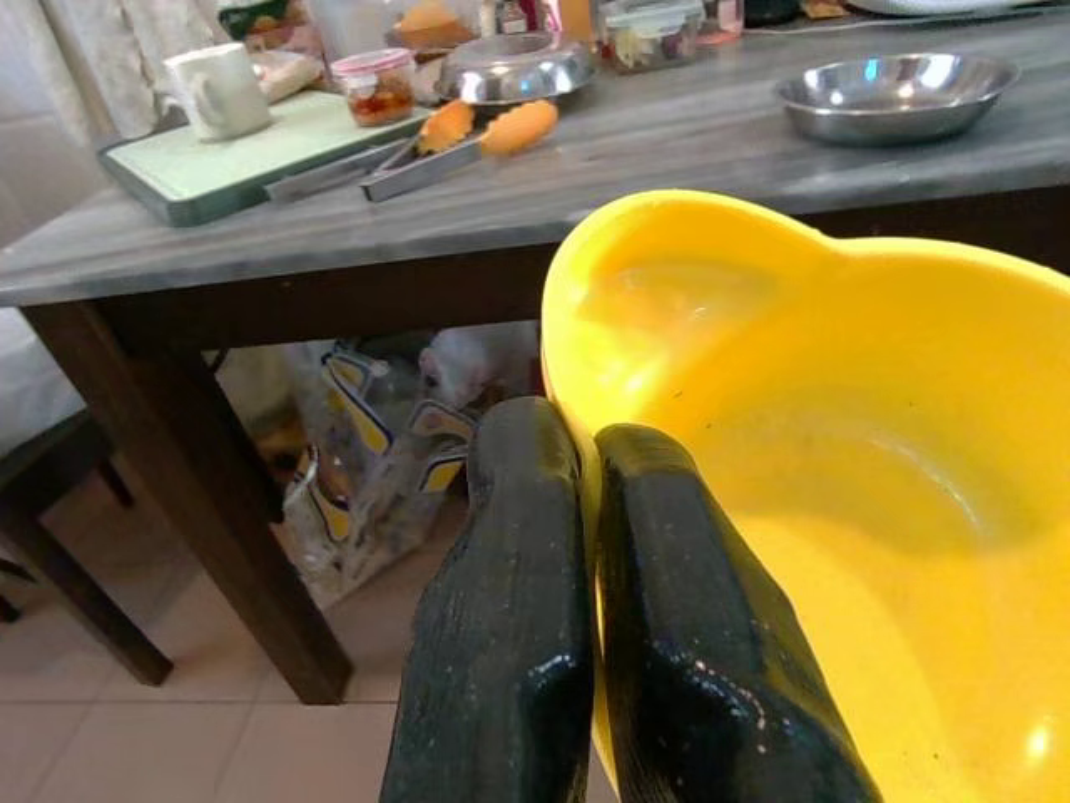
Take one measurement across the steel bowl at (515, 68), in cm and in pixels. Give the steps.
True span ≈ 15.3 cm
Edge pixels: (442, 75), (590, 61)
Apparent span = √((590 - 442)² + (75 - 61)²) = 149 px
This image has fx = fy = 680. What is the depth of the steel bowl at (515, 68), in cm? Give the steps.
Distance = focal length × true span / apparent span = 680 × 15.3 / 149 = 69.8 cm
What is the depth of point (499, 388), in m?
1.215
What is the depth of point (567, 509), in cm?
6.9
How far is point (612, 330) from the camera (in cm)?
13.3
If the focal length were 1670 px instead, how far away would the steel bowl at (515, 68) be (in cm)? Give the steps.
Distance = focal length × true span / apparent span = 1670 × 15.3 / 149 = 171.5 cm
